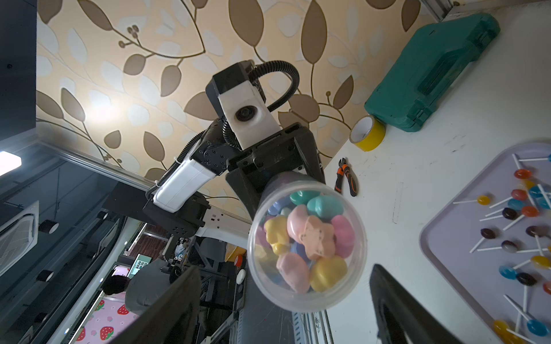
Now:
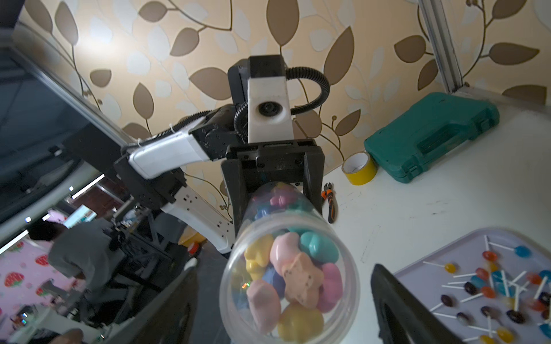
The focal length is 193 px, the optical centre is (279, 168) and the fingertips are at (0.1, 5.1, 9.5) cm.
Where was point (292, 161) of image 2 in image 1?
[286, 149]
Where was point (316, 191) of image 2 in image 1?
[314, 167]
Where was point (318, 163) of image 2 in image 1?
[308, 142]
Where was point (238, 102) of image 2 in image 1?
[224, 117]
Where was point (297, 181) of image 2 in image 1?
[299, 165]
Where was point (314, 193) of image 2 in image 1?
[312, 169]
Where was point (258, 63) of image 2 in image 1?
[222, 78]
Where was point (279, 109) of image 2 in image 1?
[254, 110]
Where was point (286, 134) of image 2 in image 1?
[272, 128]
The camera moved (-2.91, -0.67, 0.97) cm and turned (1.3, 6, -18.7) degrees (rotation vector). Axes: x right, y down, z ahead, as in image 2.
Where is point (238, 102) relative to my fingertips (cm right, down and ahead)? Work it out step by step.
Match in image 1: (224, 117)
Lens distortion: small, but non-square pixels can throw off triangulation
Estimated depth ≈ 28.7 cm
Right of the camera ≈ -6.2 cm
Down from the camera ≈ -9.1 cm
Offset = (right, down, depth) - fingertips = (-6.2, -9.1, 28.7) - (0.1, 5.1, 9.5) = (-6.3, -14.2, 19.2) cm
Is that point where the fingertips would close? no
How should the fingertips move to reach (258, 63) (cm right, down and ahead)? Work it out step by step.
Match in image 1: (222, 78)
Lens distortion: small, but non-square pixels can throw off triangulation
Estimated depth ≈ 17.2 cm
Right of the camera ≈ -1.9 cm
Down from the camera ≈ -8.7 cm
Offset = (right, down, depth) - fingertips = (-1.9, -8.7, 17.2) - (0.1, 5.1, 9.5) = (-2.0, -13.8, 7.7) cm
Is that point where the fingertips would close? no
